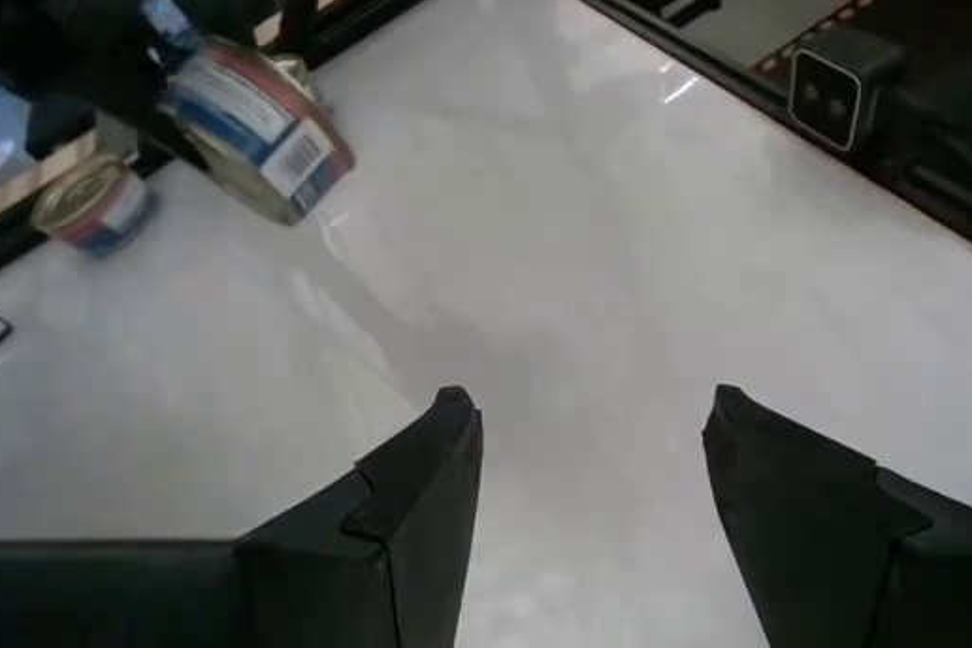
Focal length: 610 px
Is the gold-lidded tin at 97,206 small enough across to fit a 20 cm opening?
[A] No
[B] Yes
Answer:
[B] Yes
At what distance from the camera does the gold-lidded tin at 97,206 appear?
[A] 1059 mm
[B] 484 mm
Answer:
[B] 484 mm
